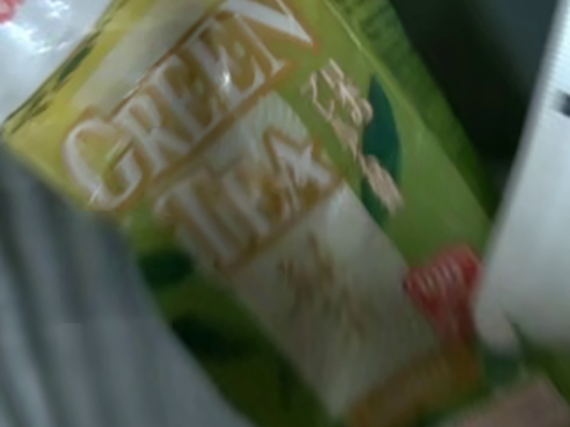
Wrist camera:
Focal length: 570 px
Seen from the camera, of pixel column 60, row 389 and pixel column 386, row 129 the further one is pixel column 60, row 389.
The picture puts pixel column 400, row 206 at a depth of 9.8 cm.
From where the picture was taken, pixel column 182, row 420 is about 15.3 cm away.
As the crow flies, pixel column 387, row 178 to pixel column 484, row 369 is 3.8 cm.
